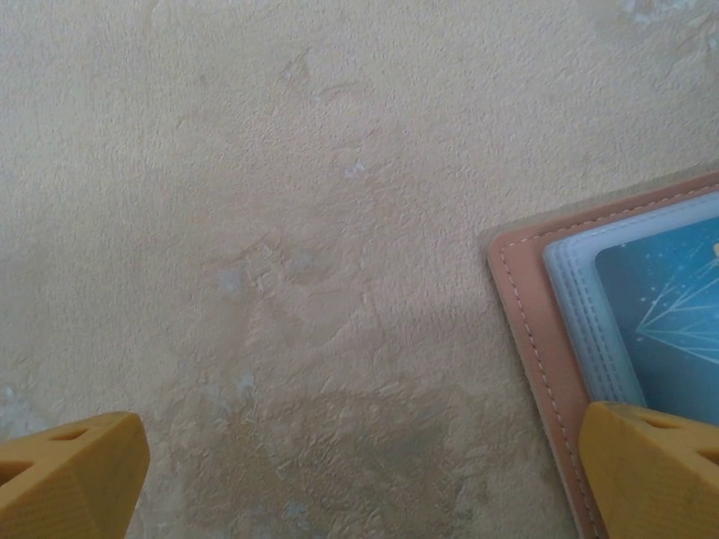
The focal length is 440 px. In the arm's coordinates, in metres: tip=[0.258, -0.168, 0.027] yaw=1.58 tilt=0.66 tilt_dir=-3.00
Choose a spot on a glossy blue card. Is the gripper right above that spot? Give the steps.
Glossy blue card: pixel (660, 277)
Where the gripper would land: (364, 417)
Gap right in the image ~ 0.063 m
Gap up in the image ~ 0.030 m
Image right, in the arm's axes = (cos(yaw), sin(yaw)) = (cos(1.58), sin(1.58)) = (-0.009, 1.000)
Image up, in the arm's axes = (-sin(yaw), cos(yaw)) = (-1.000, -0.009)
Move = gap right * image right + gap up * image up = 0.063 * (-0.009, 1.000) + 0.030 * (-1.000, -0.009) = (-0.031, 0.063) m
New position = tip + move = (0.258, -0.168) + (-0.031, 0.063) = (0.227, -0.105) m
Distance to move = sqrt((-0.031)**2 + 0.063**2) = 0.070 m
Lined up (within 0.02 m)? 0.070 >= 0.02, so no
